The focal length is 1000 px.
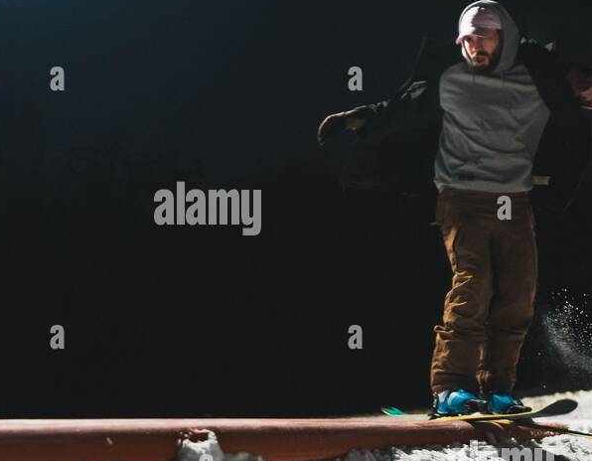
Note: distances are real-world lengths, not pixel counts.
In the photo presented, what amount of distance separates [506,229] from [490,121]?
61 centimetres

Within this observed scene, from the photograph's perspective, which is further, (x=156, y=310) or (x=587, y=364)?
(x=156, y=310)

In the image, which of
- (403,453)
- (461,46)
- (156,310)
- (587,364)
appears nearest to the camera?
(403,453)

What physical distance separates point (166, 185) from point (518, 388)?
286 inches

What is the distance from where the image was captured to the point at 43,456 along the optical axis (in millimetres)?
3568

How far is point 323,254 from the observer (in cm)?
1778

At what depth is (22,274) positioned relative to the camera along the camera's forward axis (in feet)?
61.5

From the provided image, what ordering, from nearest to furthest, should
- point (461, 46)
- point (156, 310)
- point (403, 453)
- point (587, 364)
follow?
point (403, 453) → point (461, 46) → point (587, 364) → point (156, 310)

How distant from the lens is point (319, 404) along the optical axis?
1771 cm

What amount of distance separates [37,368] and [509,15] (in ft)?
47.1

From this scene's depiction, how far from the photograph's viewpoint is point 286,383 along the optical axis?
17727 millimetres

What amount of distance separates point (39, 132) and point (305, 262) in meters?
6.05

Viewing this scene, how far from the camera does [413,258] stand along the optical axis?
17.2 m

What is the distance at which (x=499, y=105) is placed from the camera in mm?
5770

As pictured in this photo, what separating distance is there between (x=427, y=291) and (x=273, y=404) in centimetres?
339

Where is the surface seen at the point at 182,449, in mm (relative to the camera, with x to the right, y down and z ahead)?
(-437, 842, 3818)

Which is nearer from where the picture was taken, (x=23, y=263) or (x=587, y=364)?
(x=587, y=364)

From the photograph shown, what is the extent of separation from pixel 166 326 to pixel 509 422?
45.6 feet

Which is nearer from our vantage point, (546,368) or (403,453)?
(403,453)

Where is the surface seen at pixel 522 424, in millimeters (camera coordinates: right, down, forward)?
(1128, 973, 5117)

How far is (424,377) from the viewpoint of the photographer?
17123mm

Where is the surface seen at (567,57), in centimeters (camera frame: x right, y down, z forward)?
(152, -97, 585)

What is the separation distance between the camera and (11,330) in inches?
721
